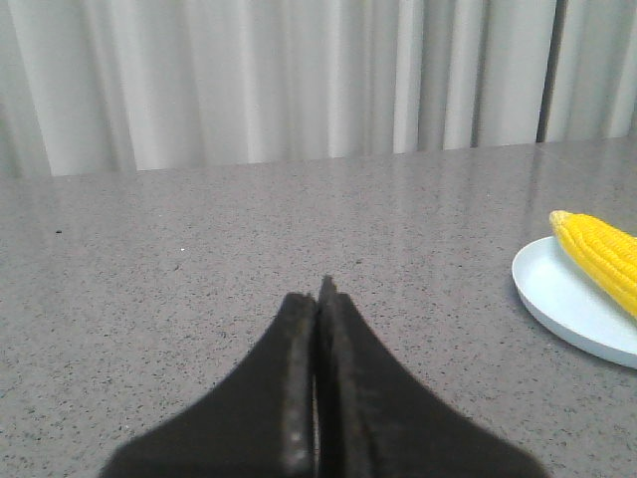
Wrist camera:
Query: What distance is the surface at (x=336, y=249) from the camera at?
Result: 0.511 m
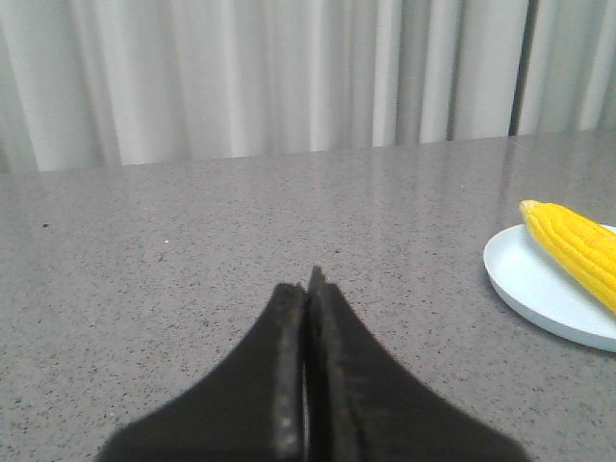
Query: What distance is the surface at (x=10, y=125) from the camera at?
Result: 0.734 m
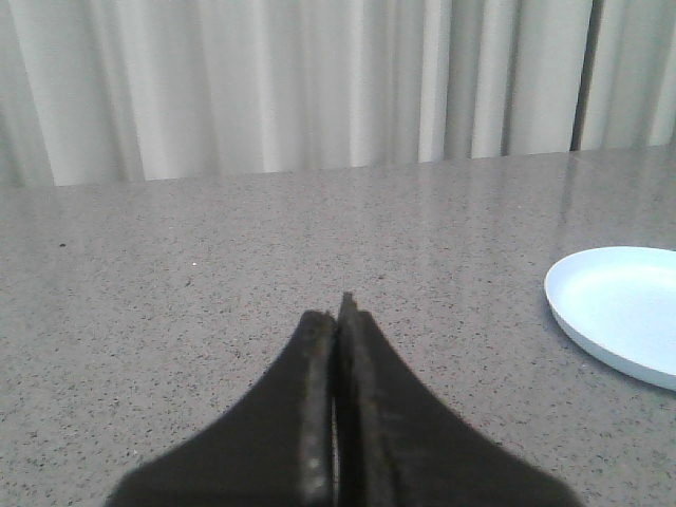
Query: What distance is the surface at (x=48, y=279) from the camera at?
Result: 0.506 m
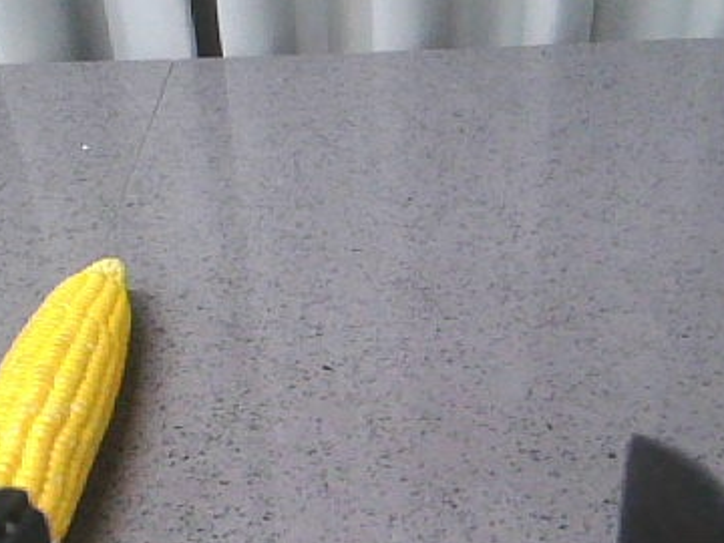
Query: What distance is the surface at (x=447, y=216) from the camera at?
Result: 0.546 m
